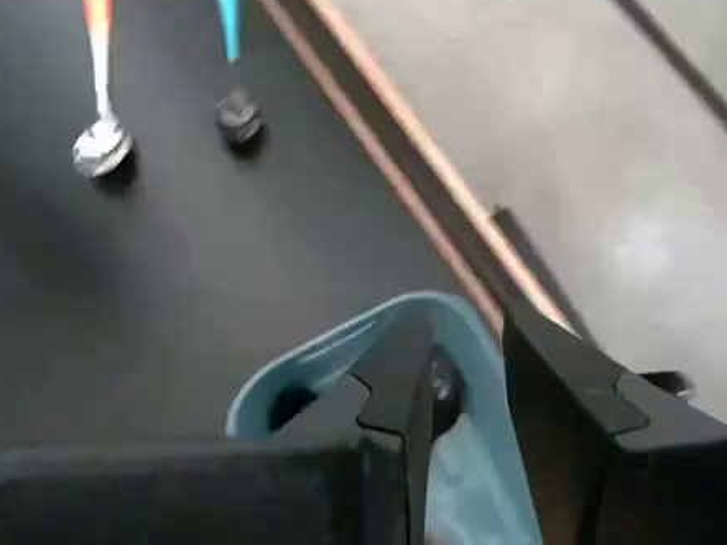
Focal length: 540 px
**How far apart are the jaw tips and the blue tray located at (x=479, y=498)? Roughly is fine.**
That's about 0.28 m.

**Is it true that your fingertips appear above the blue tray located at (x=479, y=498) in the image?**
Yes.

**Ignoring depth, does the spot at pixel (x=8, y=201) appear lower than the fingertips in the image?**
No.

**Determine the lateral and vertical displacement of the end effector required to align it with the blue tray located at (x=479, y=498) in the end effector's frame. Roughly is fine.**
Move the gripper 0.04 m to the right and 0.22 m down.

